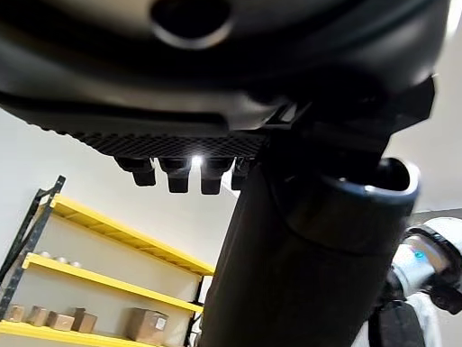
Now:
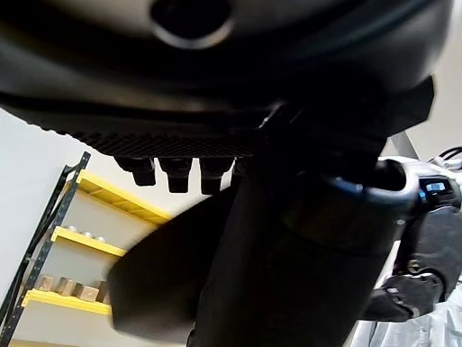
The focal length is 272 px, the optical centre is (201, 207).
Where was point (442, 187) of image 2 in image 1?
hidden
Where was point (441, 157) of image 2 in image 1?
hidden
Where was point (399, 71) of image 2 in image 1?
on the gripper
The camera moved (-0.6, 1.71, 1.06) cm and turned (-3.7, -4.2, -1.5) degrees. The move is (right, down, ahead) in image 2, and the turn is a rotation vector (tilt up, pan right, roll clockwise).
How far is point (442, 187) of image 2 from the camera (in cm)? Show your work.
Match in image 1: hidden, so can't triangulate
Estimated depth ≈ 22.1 cm
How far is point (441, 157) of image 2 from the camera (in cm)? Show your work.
Match in image 1: hidden, so can't triangulate
Estimated depth ≈ 28.0 cm
